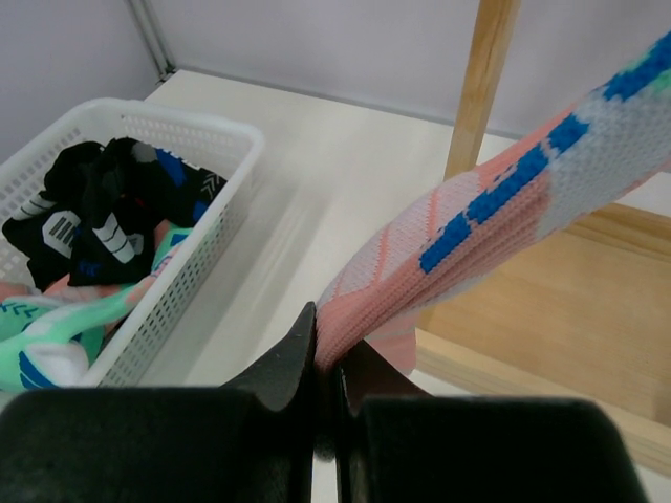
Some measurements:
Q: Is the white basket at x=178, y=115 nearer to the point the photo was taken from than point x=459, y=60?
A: yes
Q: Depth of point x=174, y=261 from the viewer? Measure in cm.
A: 34.8 cm
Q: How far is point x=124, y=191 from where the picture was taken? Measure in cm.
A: 43.8 cm
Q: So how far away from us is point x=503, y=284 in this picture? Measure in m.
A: 0.429 m
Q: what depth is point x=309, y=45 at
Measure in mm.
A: 630 mm
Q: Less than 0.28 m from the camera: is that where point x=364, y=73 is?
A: no
